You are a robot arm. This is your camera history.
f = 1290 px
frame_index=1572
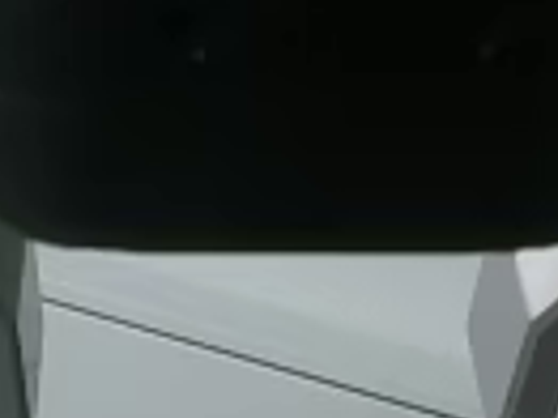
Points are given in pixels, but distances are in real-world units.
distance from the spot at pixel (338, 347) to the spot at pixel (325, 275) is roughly 0.12 m
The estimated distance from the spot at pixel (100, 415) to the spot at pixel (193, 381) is 0.10 m.
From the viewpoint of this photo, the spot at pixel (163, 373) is 1.19 m away.
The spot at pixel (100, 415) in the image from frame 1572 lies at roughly 1.19 m from the camera.
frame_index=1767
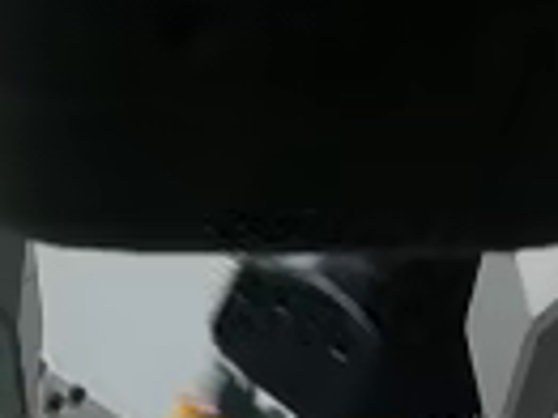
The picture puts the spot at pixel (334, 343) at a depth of 0.30 m.
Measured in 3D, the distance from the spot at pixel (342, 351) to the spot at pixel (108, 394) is 0.95 m.
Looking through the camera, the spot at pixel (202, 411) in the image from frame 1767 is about 0.33 m away.
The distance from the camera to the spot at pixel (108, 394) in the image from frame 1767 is 1.21 m.
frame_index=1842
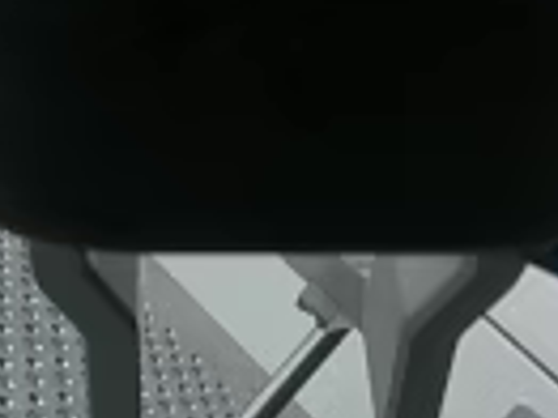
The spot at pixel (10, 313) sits 0.52 m from the camera.
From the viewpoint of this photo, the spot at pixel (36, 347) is 0.51 m away.
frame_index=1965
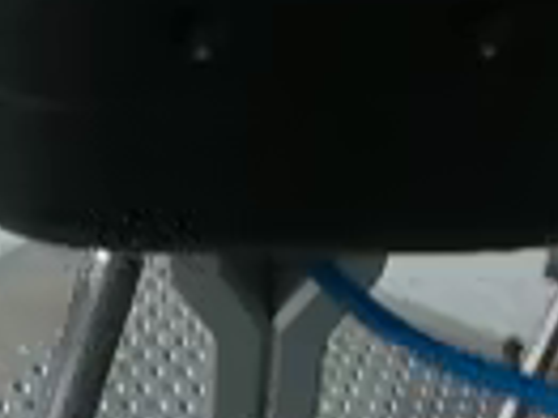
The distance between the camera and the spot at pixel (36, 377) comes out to 0.51 m.
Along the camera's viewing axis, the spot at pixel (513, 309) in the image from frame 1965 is 1.19 m out.
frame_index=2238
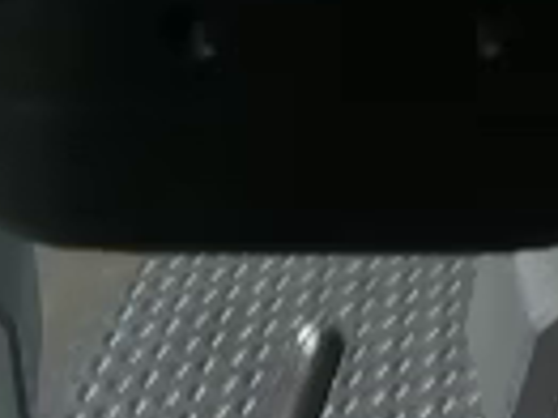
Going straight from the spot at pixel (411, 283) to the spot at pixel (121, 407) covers 0.19 m.
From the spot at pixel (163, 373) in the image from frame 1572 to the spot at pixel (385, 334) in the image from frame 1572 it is 0.29 m.
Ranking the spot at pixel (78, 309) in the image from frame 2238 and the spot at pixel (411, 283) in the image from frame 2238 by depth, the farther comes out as the spot at pixel (411, 283) in the image from frame 2238.
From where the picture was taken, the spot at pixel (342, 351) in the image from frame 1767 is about 0.30 m away.
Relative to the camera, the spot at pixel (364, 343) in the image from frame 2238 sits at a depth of 0.57 m.
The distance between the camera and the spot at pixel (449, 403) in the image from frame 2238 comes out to 0.54 m.
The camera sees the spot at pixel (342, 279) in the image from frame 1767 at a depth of 0.30 m.
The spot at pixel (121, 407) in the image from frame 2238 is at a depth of 0.49 m.
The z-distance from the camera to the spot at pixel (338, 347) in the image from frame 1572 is 1.28 m.
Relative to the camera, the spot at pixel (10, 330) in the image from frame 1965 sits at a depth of 0.54 m.
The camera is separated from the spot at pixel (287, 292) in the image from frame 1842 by 1.16 m.
